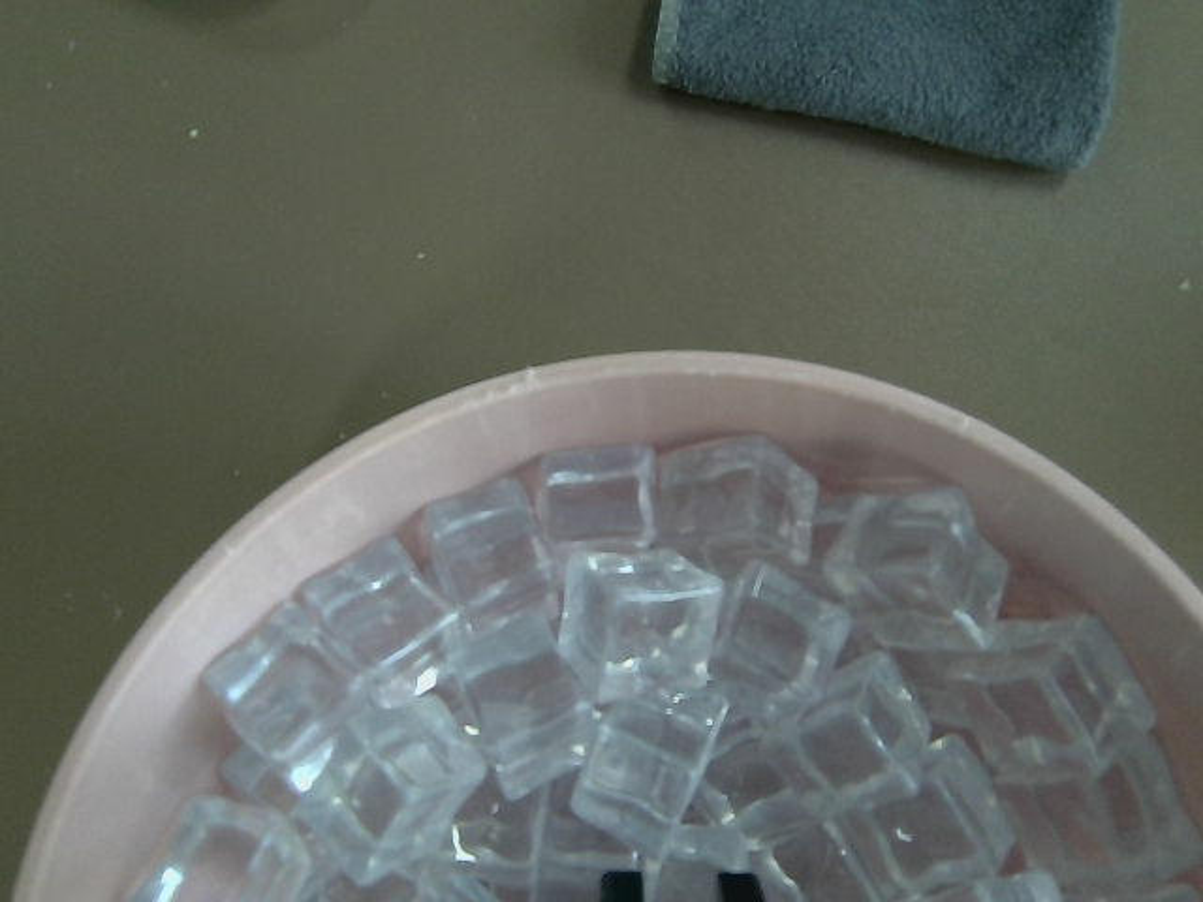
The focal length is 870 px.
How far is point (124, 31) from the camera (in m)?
0.252
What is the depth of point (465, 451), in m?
0.172
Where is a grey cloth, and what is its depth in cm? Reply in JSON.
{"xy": [1004, 79], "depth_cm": 23.4}
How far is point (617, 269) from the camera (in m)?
0.241
